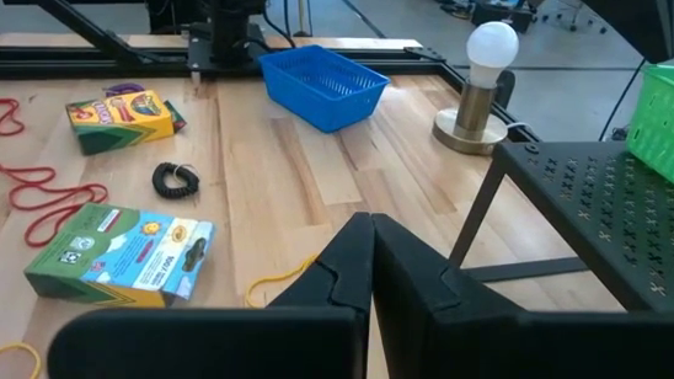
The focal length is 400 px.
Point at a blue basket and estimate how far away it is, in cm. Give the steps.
Position in the image: (308, 94)
Edges: (260, 59), (372, 112)
Size in the image = √((372 - 260)² + (112 - 59)²) = 124 px
True size ≈ 16.8 cm
Distance from the camera = focal length × true size / size in the image = 400 × 16.8 / 124 = 54.2 cm
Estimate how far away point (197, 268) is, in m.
0.293
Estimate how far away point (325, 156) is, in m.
0.471
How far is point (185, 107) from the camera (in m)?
0.526
